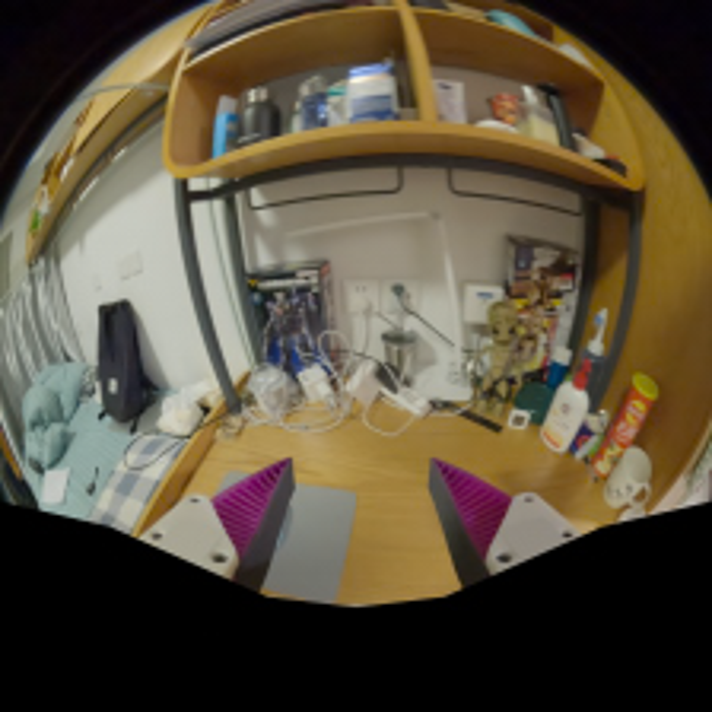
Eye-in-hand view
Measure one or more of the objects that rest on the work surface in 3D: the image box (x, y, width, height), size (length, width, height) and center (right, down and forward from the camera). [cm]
1. white power strip: [381, 388, 51, 28], [10.8, 4.2, 3.9], [11.3, 10.4, 60.2] cm

